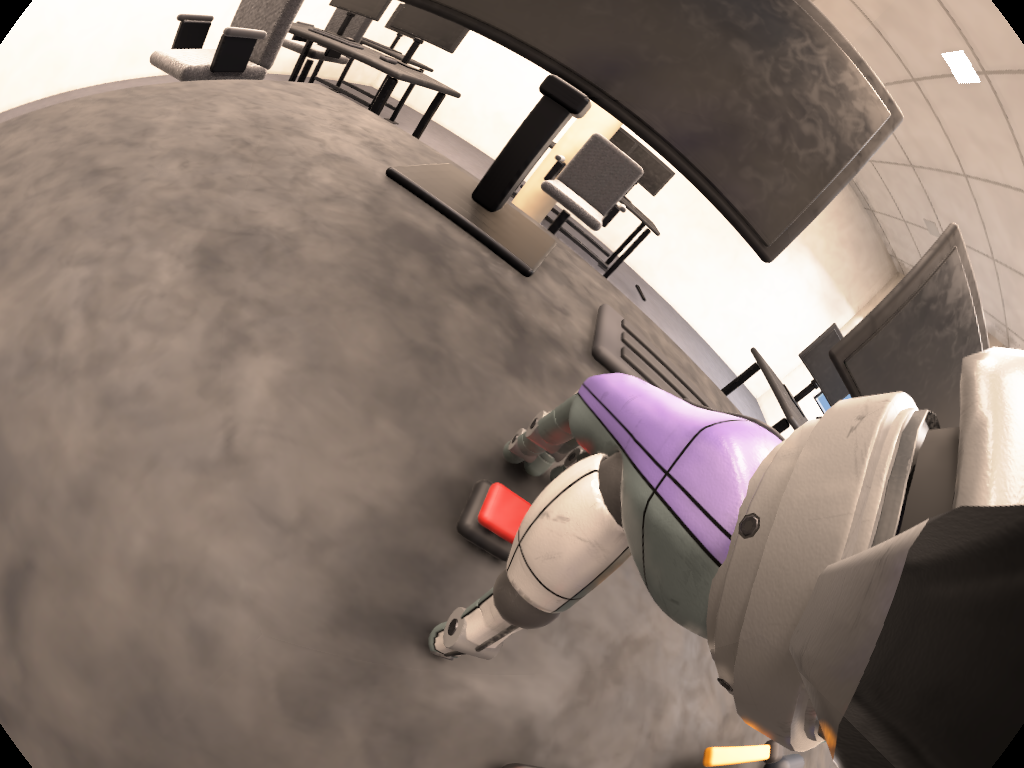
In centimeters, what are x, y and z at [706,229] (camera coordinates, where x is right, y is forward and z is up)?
(261.6, 421.1, 207.8)

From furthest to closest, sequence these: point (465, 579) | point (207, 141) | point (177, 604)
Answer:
1. point (207, 141)
2. point (465, 579)
3. point (177, 604)

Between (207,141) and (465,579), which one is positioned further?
(207,141)

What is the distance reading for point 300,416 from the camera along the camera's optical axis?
0.157 m

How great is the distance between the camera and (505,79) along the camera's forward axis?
12.408 ft

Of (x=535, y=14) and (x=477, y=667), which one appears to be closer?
(x=477, y=667)

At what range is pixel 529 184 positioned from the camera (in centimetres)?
279.0

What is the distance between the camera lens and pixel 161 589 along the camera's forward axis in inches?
2.92

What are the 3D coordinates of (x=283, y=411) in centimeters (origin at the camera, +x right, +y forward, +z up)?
(-10.8, 15.2, -1.3)

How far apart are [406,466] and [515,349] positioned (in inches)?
6.04

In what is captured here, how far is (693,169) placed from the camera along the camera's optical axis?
347mm

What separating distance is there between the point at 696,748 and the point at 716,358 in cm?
551.3

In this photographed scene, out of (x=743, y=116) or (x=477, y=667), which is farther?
(x=743, y=116)

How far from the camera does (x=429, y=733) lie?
9.8 cm

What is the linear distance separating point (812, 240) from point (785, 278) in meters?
0.729

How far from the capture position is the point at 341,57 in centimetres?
201.4

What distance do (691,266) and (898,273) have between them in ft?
12.176

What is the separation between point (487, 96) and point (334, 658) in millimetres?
5582

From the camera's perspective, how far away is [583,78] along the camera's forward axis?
319 millimetres

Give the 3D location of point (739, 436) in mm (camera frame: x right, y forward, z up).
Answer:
(44, 62, -10)

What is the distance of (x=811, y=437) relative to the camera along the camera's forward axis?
42 millimetres

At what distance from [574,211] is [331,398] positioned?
2.400 meters

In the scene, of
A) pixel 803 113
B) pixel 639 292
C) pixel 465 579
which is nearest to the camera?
pixel 465 579
